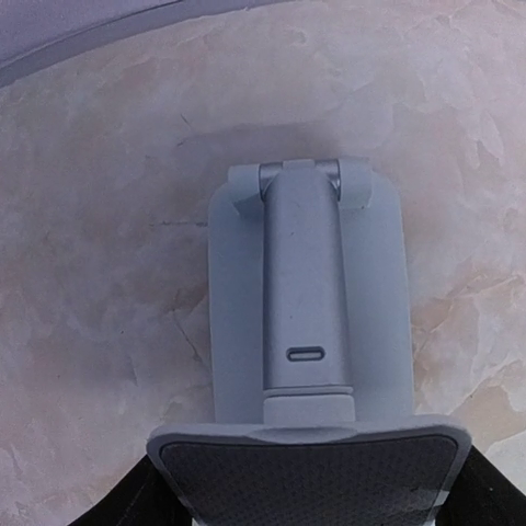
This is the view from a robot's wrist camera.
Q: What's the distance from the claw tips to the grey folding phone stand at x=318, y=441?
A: Around 4.0 centimeters.
